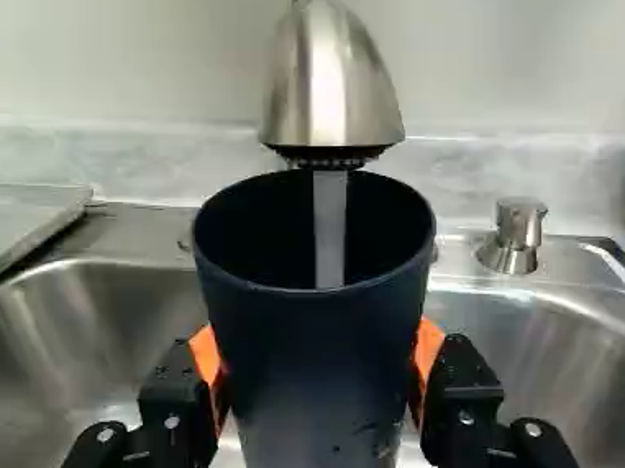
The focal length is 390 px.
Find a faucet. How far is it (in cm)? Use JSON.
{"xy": [509, 250], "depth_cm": 35.3}
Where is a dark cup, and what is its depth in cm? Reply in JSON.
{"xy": [317, 358], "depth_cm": 10.2}
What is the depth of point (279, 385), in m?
0.111
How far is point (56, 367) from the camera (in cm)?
39.2
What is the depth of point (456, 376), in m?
0.127
